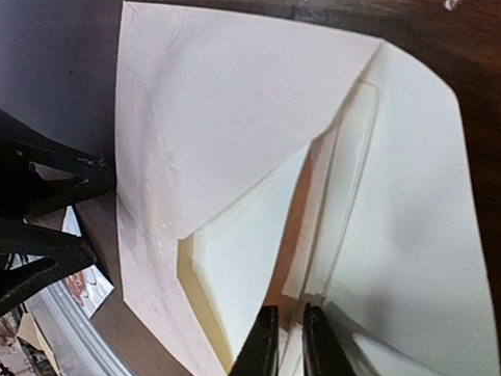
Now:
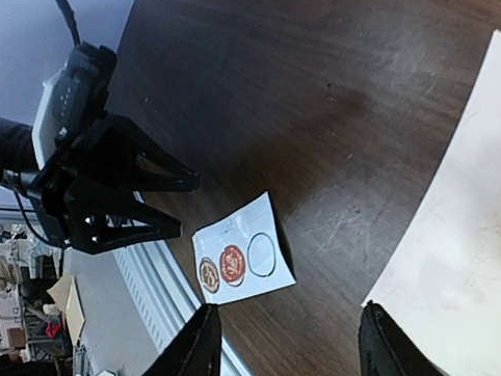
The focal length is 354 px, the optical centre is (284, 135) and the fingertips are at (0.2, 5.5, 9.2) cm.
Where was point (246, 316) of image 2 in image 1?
[108, 324]
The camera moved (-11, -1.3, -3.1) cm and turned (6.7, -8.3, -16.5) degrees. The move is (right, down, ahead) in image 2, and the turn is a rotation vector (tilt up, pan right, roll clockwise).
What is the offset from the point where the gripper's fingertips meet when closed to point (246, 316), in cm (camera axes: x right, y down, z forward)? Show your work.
In image 1: (108, 324)
Lens distortion: too large to triangulate
Depth ≈ 24.7 cm
Right of the camera ≈ -2.9 cm
Down from the camera ≈ 14.0 cm
From the fingertips = (right, down, depth) − fingertips = (-2.9, 14.0, 24.7) − (0.2, 5.5, 9.2) = (-3.1, 8.5, 15.5) cm
Is that point where the fingertips would close? no
